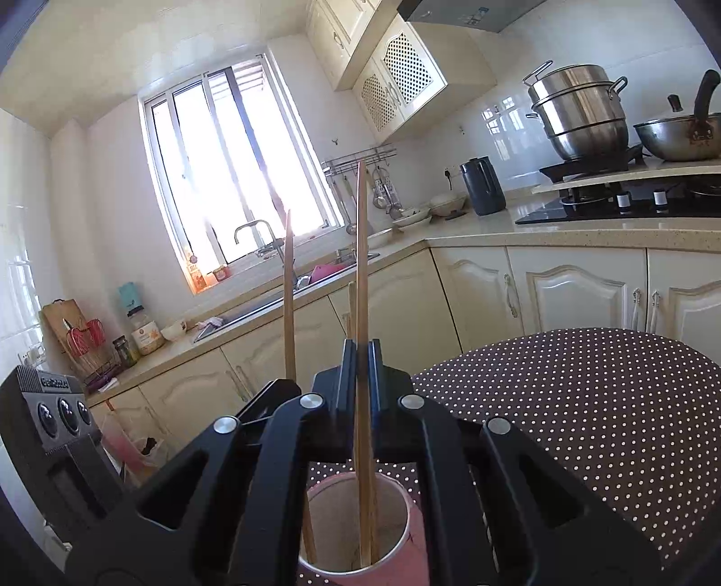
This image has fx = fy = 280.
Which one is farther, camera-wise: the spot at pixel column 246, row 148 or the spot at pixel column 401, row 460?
spot at pixel column 246, row 148
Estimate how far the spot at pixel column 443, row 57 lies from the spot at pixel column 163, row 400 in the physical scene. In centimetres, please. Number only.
180.4
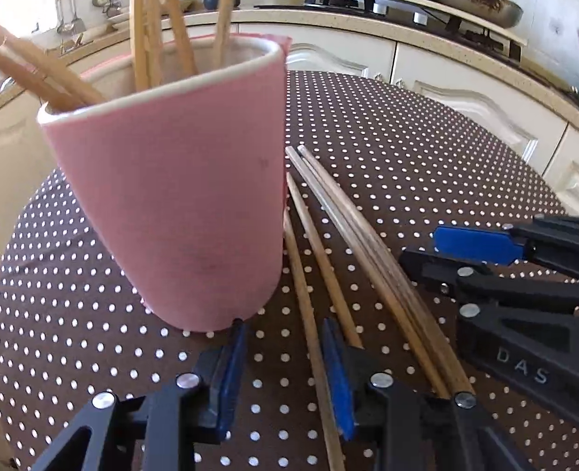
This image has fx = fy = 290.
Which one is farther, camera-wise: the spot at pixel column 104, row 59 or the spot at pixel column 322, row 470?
spot at pixel column 104, row 59
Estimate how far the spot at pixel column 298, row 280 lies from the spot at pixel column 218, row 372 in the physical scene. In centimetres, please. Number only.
8.5
